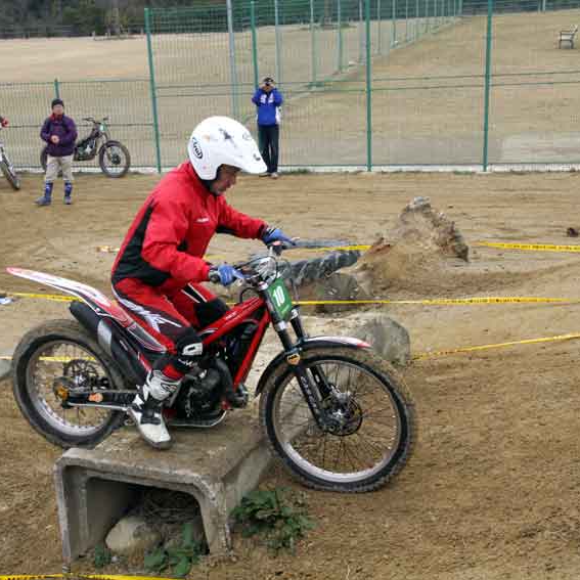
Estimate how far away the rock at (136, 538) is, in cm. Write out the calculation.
Edge pixels: (105, 537), (160, 537)
True span ≈ 31.0 cm
Apparent span = 160 - 105 = 55 px
Focal length ≈ 840 px
Distance from the camera = focal length · true span / apparent span = 840 · 31.0 / 55 = 473.5 cm
